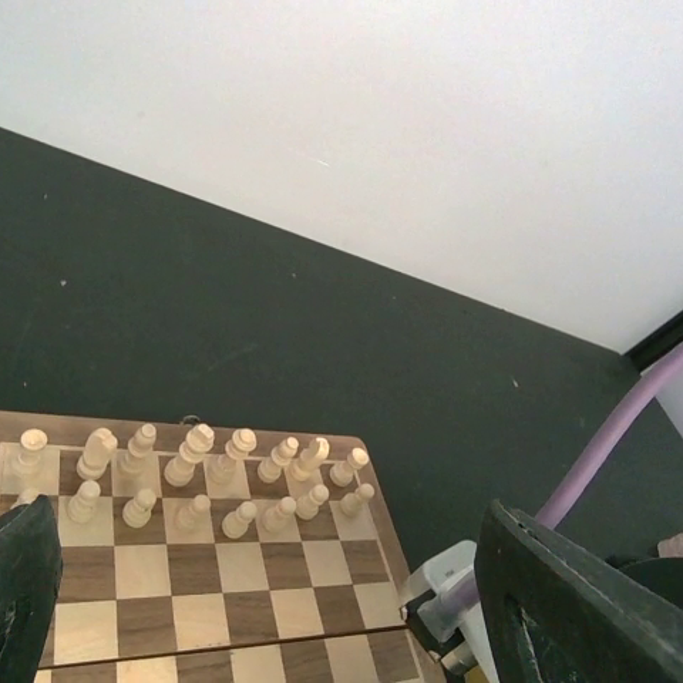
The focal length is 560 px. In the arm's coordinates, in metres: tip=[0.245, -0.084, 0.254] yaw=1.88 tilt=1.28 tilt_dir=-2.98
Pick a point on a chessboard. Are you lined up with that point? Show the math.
Chessboard: at (158, 594)
Where the gripper would land if lowered straight down: below the picture
Error right in the picture ≈ 0.043 m
Error up in the picture ≈ 0.078 m
Picture right, in the arm's axes = (cos(yaw), sin(yaw)) = (cos(1.88), sin(1.88)) = (-0.304, 0.953)
Picture up, in the arm's axes = (-sin(yaw), cos(yaw)) = (-0.953, -0.304)
Move = error right × picture right + error up × picture up = 0.043 × (-0.304, 0.953) + 0.078 × (-0.953, -0.304) = (-0.087, 0.017) m
Target = tip + move = (0.245, -0.084) + (-0.087, 0.017) = (0.158, -0.067) m
Distance to move = √((-0.087)² + 0.017²) = 0.089 m
Lined up (within 0.02 m)? 0.089 ≥ 0.02, so no
